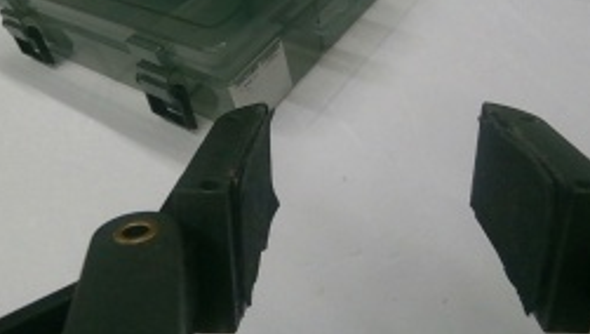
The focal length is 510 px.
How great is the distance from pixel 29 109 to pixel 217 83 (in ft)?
0.42

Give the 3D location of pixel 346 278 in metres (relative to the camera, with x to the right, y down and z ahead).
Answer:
(0.018, 0.039, 0.180)

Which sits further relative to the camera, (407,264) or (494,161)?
(407,264)

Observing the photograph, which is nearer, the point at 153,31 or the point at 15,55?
the point at 153,31

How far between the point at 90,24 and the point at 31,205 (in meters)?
0.09

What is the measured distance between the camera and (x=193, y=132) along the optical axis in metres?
0.24

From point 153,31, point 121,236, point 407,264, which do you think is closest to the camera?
point 121,236

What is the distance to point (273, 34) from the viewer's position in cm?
21.5

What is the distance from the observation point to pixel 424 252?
0.18 m

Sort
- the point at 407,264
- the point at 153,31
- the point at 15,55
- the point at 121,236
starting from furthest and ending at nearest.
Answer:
the point at 15,55 → the point at 153,31 → the point at 407,264 → the point at 121,236

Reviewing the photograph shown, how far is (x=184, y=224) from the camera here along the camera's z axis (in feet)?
0.26

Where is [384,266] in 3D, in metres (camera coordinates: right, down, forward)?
(0.032, 0.035, 0.180)

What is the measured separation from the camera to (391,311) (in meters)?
0.17

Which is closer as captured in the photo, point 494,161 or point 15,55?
point 494,161

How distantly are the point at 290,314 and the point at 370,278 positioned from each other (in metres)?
0.03

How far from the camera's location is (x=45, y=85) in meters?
0.29

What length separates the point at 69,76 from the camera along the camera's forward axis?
290mm

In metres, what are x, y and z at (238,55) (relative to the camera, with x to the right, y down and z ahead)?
(-0.022, -0.045, 0.205)

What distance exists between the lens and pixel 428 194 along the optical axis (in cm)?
19.4

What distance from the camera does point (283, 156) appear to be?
8.69 inches

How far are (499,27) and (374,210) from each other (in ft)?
0.41

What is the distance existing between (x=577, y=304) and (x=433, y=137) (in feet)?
0.46

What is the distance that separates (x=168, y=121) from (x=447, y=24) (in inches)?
5.88
